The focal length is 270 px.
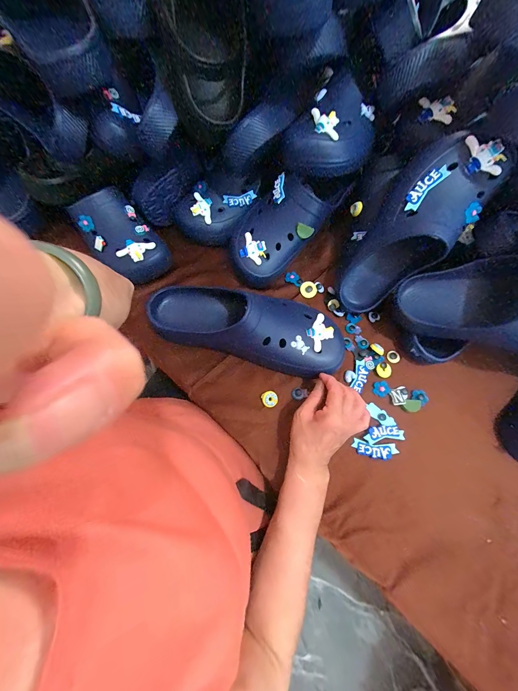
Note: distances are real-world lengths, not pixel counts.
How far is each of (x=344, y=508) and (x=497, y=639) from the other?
0.211 meters

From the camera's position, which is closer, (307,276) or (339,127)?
(339,127)

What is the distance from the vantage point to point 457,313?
39.7 centimetres

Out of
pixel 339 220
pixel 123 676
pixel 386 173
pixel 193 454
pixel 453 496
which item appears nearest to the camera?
pixel 123 676

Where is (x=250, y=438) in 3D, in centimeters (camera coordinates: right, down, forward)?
(-1.2, 13.8, 39.6)

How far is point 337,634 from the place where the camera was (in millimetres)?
796

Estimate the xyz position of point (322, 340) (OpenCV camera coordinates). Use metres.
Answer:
(0.093, -0.007, 0.393)

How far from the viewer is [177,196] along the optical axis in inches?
19.62

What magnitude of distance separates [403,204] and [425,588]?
497 mm

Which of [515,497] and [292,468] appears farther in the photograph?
[515,497]

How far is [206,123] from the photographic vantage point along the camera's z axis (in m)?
0.396

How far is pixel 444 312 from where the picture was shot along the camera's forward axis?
404 mm

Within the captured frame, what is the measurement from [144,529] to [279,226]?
1.401 feet

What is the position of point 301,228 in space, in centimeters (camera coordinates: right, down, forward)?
(6.9, -18.9, 43.5)

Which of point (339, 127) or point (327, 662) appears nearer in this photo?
point (339, 127)

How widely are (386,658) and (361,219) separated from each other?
117.9 cm

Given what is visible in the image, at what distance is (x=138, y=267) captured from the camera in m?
0.456

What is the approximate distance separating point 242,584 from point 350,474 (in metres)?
0.202

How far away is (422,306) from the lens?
41.5cm

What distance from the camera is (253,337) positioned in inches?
14.44

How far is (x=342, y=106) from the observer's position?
402 millimetres

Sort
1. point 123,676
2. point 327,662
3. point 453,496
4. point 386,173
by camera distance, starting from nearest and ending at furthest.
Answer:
point 123,676, point 453,496, point 386,173, point 327,662

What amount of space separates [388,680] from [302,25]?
144.0cm
